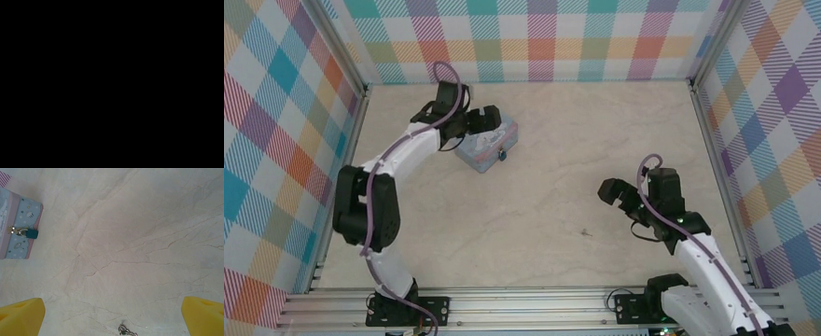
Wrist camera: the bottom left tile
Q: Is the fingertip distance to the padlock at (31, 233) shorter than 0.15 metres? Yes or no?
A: no
